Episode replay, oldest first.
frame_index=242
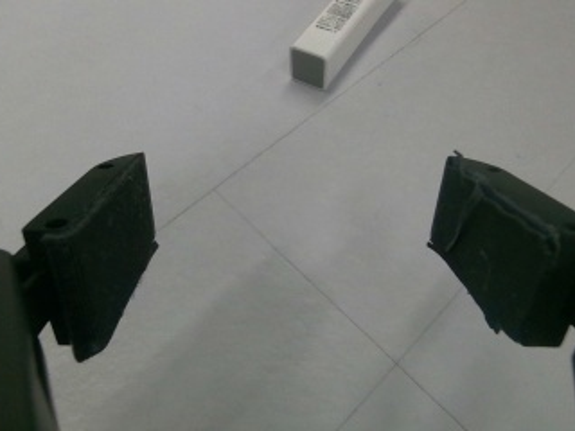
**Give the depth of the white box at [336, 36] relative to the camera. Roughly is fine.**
I'd estimate 17 centimetres.

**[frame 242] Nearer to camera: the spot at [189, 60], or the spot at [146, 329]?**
The spot at [146, 329].

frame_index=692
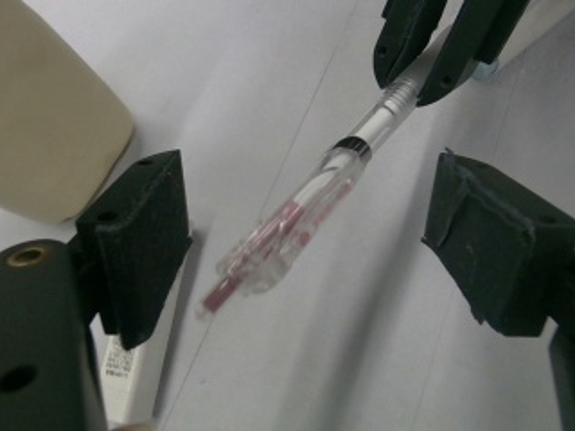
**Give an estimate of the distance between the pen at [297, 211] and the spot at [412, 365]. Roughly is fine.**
roughly 9 centimetres

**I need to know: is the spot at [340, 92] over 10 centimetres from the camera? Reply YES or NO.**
YES

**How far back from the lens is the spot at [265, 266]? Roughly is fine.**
It's roughly 10 centimetres from the lens.

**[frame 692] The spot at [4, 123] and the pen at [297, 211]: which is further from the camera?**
It would be the spot at [4, 123].

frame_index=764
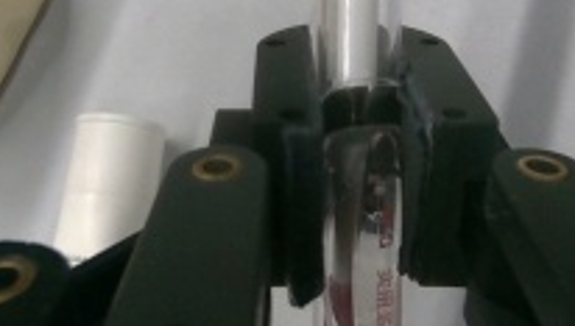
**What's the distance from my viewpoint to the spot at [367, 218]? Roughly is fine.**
Its depth is about 9 centimetres.

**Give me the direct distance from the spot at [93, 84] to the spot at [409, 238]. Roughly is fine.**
Roughly 13 centimetres in a straight line.

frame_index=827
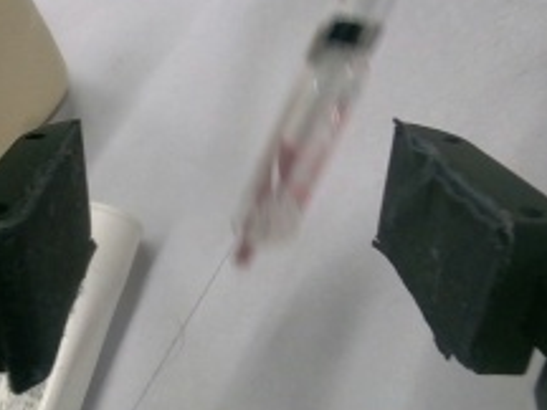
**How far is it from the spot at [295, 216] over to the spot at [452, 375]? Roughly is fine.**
They're about 7 centimetres apart.

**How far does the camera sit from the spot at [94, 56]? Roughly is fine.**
I'd estimate 23 centimetres.

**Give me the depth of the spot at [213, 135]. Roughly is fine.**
The depth is 21 centimetres.

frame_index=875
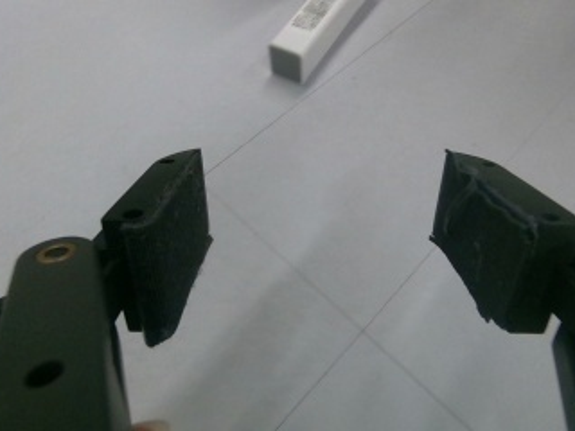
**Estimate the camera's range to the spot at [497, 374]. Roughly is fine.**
Approximately 13 centimetres.

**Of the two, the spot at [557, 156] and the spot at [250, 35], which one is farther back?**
The spot at [250, 35] is further away.

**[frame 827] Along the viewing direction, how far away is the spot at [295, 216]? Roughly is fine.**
19 centimetres.

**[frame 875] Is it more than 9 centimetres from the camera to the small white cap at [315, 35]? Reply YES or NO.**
YES

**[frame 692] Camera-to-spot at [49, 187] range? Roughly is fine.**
19 centimetres from the camera.

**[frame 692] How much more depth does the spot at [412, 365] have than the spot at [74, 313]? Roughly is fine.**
The spot at [412, 365] is 9 centimetres farther back.

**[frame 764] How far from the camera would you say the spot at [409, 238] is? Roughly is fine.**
Maybe 9 centimetres.

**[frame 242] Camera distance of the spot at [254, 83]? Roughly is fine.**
Maybe 19 centimetres.

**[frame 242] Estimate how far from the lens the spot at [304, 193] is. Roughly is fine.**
That's 16 centimetres.

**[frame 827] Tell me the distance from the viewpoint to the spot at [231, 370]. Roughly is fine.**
I'd estimate 16 centimetres.

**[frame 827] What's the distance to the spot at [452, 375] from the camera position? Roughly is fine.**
Estimated at 16 centimetres.

